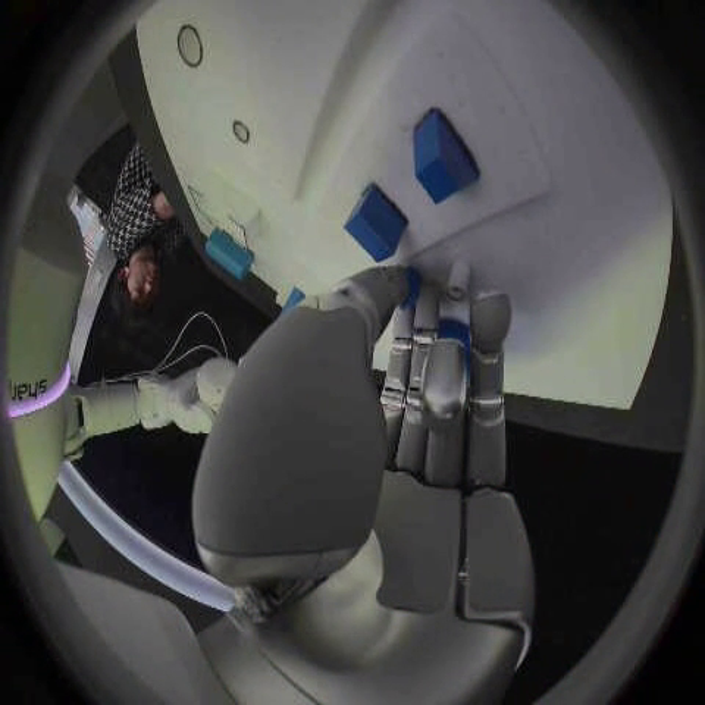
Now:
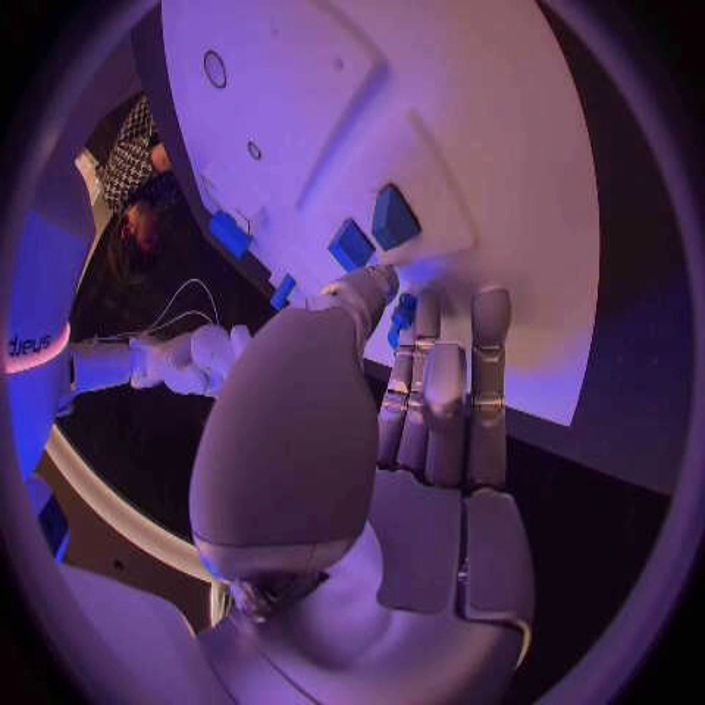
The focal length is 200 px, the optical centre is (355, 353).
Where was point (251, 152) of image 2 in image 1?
[238, 134]
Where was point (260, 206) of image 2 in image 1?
[257, 208]
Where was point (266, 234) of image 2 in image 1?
[267, 244]
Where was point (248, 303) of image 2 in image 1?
[258, 331]
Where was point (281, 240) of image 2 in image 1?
[284, 247]
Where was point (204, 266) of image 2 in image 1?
[210, 299]
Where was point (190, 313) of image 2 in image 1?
[197, 348]
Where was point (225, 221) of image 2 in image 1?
[222, 239]
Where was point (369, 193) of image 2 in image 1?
[400, 133]
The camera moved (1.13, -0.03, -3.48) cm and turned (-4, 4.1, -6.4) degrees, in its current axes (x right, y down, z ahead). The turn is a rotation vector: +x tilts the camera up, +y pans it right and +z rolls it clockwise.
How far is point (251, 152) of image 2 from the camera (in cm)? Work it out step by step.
In image 1: (238, 134)
Lens distortion: too large to triangulate
Estimated depth ≈ 9.6 cm
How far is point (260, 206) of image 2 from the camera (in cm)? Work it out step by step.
In image 1: (257, 208)
Lens distortion: too large to triangulate
Estimated depth ≈ 15.4 cm
